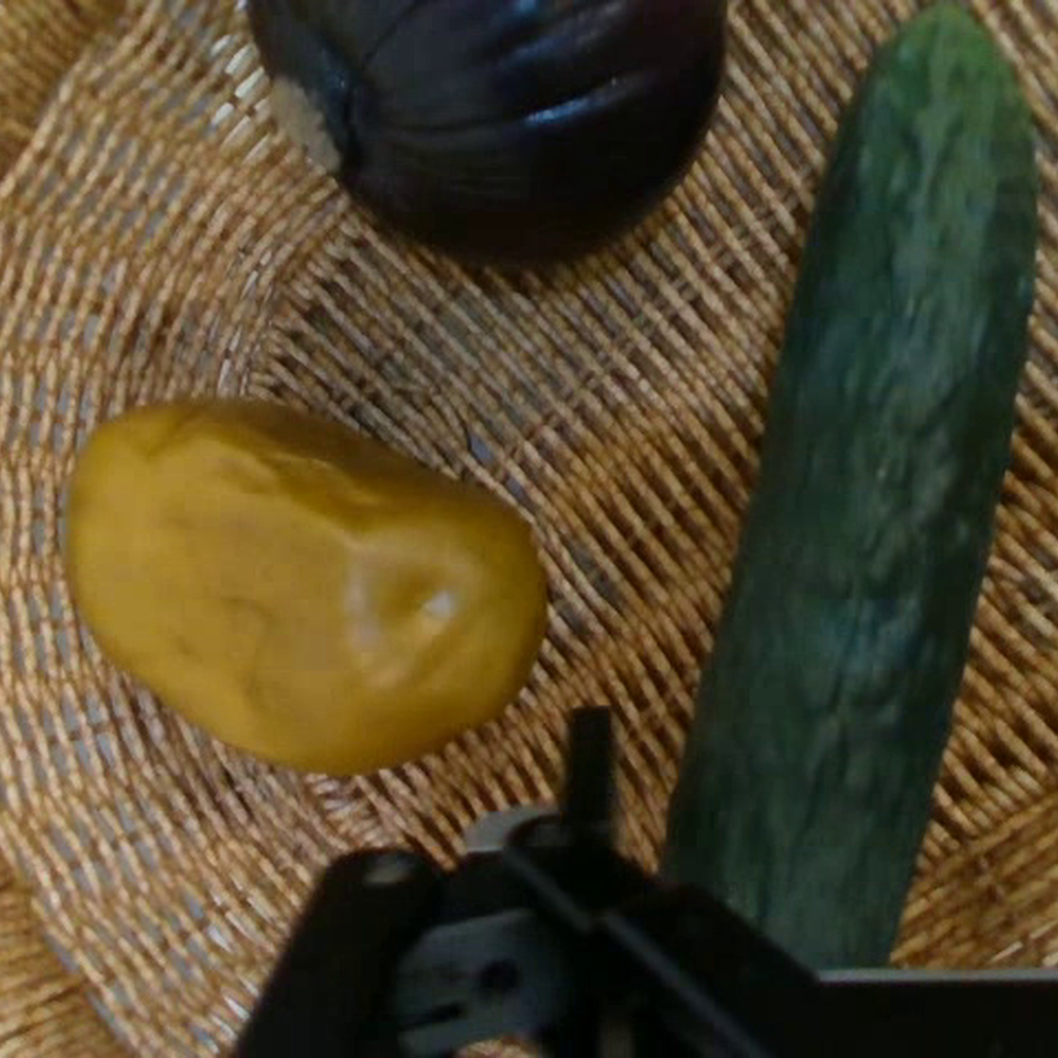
What's the yellow potato's width, in centimeters? 6.2
Is the purple eggplant nearer to the camera than the yellow potato, or the other way round? purple eggplant
What's the end-to-end length of the yellow potato, in centimeters? 8.9
Tell me how far into the scene the cucumber sits, measured from the camera. Measure in centimeters. 19.6
